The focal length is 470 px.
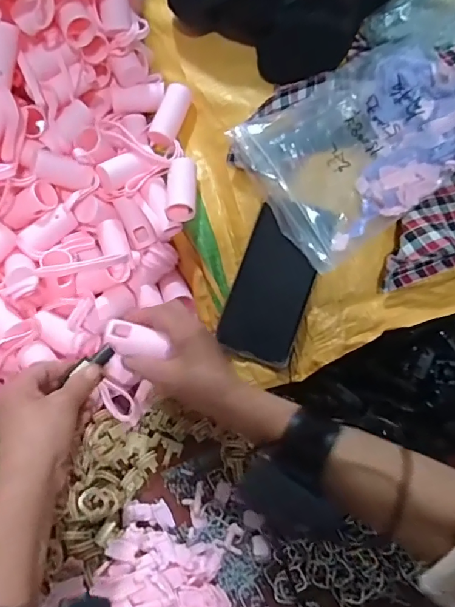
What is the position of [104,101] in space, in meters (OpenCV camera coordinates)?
(-0.148, -0.238, 0.544)

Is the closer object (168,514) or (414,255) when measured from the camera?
(168,514)

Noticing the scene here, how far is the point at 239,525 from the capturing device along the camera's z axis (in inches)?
16.33

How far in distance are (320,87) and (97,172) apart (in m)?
0.243

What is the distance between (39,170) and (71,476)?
29.9 cm

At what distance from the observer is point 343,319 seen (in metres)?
0.470

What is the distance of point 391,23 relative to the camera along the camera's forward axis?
0.511 metres

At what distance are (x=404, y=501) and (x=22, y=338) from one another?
334 mm

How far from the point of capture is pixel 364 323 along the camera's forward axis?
46.6cm

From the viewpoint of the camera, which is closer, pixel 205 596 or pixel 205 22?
pixel 205 596

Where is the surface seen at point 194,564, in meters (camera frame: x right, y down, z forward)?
(-0.029, 0.210, 0.372)

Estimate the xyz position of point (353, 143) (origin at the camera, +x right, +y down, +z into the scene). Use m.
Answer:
(0.116, -0.152, 0.476)

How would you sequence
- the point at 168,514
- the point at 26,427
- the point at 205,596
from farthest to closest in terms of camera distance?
the point at 168,514 → the point at 205,596 → the point at 26,427

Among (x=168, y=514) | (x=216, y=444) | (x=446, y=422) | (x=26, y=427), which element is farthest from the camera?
(x=446, y=422)

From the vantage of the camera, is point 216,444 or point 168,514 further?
point 216,444

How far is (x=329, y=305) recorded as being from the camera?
18.96 inches

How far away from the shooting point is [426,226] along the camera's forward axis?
48.4cm

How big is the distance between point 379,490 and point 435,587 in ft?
0.198

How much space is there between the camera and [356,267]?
1.594 ft

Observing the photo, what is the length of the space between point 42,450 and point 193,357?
0.149 metres

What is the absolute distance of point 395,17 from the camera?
50.5 centimetres

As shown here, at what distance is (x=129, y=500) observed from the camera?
405mm

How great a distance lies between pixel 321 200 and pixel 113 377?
0.892 feet
